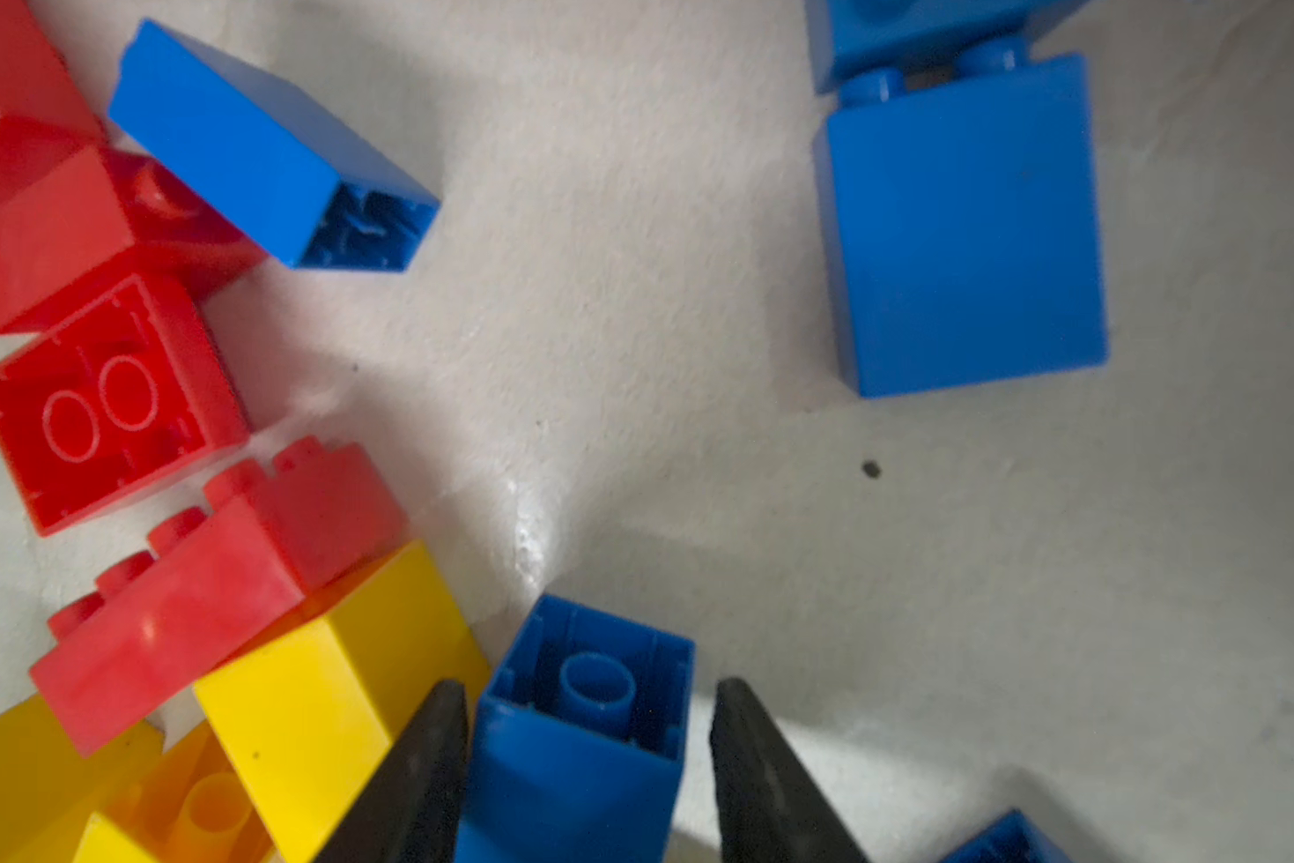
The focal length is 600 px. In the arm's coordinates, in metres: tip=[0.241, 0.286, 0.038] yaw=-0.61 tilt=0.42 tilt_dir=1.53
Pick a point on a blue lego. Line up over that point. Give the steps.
Blue lego: pixel (579, 785)
Where the gripper would land: (585, 722)
Error right in the picture ~ 0.001 m
Error up in the picture ~ -0.003 m
Picture right, in the arm's axes = (cos(yaw), sin(yaw)) = (cos(-0.61), sin(-0.61)) = (0.820, -0.573)
Picture up, in the arm's axes = (-sin(yaw), cos(yaw)) = (0.573, 0.820)
Move = error right * picture right + error up * picture up = 0.001 * (0.820, -0.573) + (-0.003) * (0.573, 0.820) = (-0.001, -0.003) m
Target = tip + move = (0.241, 0.286) + (-0.001, -0.003) = (0.240, 0.283) m
Distance to move = sqrt((-0.001)**2 + (-0.003)**2) = 0.003 m
Lined up before the move (within 0.02 m)? 0.003 < 0.02, so yes
